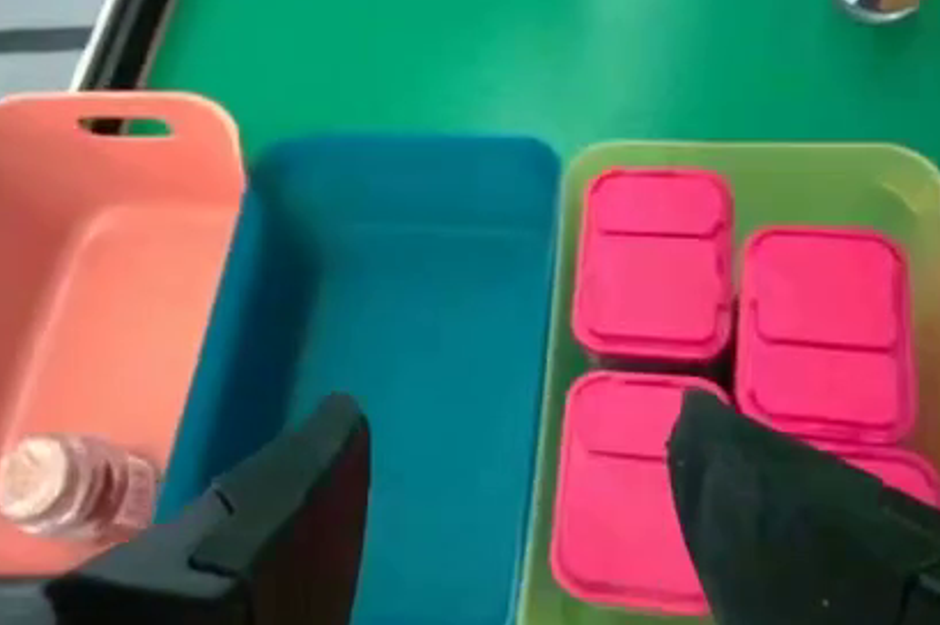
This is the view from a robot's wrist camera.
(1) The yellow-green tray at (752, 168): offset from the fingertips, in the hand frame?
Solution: Right by 9.9 cm, up by 0.9 cm, forward by 17.2 cm.
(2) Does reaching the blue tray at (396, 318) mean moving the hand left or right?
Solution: Left.
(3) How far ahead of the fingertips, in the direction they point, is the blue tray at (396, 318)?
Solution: 21.9 cm.
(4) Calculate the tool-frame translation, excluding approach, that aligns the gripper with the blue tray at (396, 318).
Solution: Left by 3.4 cm, down by 6.7 cm.
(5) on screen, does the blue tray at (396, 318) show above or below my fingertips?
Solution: Above.
